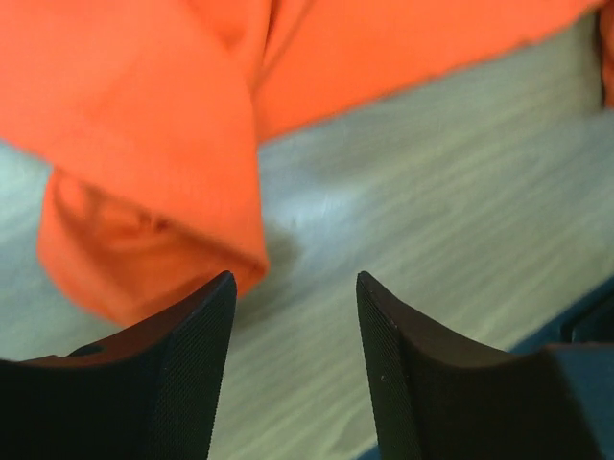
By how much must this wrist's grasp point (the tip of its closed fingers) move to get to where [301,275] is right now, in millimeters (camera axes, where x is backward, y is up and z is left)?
(-40, -4, -2)

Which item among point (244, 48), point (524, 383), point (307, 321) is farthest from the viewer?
point (307, 321)

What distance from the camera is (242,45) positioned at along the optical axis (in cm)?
15.6

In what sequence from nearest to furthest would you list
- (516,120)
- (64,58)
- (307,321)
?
1. (64,58)
2. (307,321)
3. (516,120)

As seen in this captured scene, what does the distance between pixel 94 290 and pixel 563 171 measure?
0.895 ft

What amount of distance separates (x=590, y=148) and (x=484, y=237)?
10.0 cm

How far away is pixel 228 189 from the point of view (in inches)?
6.09

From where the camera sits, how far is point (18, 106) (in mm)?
133

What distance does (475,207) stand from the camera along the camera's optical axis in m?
0.221

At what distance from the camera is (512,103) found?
216mm

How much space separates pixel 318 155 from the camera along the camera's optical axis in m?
0.181

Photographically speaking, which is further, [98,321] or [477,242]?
[477,242]

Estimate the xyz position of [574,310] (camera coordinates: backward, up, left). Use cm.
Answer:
(-27.2, -5.5, -19.3)

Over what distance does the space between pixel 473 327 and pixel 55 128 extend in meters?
0.244

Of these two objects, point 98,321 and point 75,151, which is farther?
point 98,321

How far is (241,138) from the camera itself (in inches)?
6.17

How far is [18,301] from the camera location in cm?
14.8

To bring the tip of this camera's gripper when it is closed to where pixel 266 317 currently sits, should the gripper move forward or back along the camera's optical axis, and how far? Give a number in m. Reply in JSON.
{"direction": "back", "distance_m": 0.053}

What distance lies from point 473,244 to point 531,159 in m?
0.065

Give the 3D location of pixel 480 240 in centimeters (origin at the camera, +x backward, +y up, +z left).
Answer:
(-22.7, -0.3, -10.3)

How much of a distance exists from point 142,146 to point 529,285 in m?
0.246

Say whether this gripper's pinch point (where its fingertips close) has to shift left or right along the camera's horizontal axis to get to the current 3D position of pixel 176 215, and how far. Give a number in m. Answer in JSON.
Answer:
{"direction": "left", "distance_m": 0.047}

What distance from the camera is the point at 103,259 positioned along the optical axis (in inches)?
5.68

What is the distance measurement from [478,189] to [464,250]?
0.037 meters

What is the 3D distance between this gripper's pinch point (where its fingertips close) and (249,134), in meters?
0.062

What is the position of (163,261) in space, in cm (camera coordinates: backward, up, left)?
(-15.6, -1.1, 6.1)

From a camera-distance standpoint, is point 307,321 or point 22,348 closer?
point 22,348
